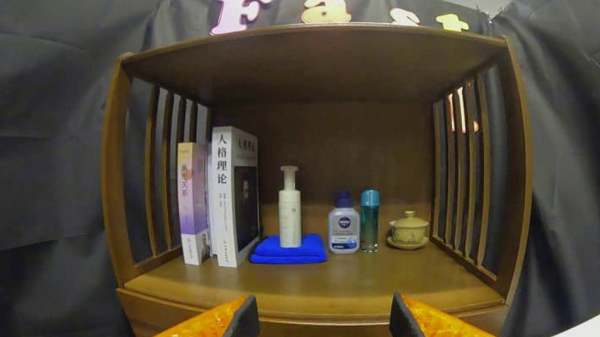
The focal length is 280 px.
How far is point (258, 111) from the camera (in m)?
0.624
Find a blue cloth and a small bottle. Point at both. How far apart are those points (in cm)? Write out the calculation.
Blue cloth: pixel (308, 254), depth ≈ 48.4 cm
Small bottle: pixel (368, 201), depth ≈ 53.4 cm
Offset in the image plane ≈ 15.5 cm
Depth offset = 53.4 - 48.4 = 5.0 cm
Distance = √(offset in the image plane² + depth offset²) = √(15.5² + 5.0²) = 16.3 cm
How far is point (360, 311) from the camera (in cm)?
30.9
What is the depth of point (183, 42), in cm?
28.4
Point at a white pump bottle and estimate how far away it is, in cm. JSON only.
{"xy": [288, 194], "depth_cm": 53.3}
